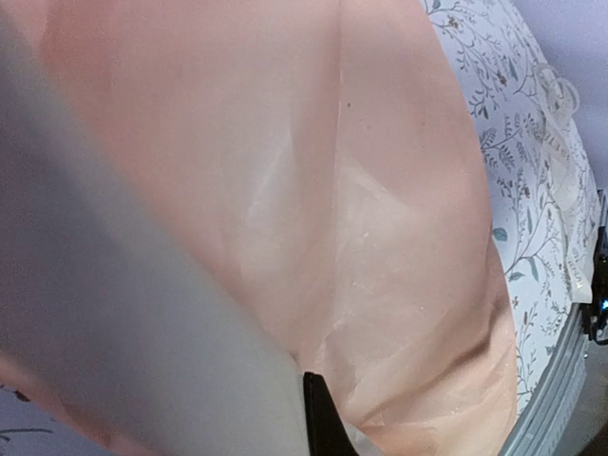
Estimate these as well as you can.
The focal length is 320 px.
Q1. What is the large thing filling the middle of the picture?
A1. A smooth, creased pink sheet

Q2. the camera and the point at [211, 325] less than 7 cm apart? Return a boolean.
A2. False

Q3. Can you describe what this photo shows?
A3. A close view of a shiny, creased pink sheet lying on a white leaf-patterned surface, with a pale strip like a ribbon at the right and a blurred grey shape across the left.

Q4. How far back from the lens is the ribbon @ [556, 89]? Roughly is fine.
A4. Roughly 36 cm

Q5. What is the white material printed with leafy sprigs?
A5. It looks like a patterned cloth or cover with a leafy vine print.

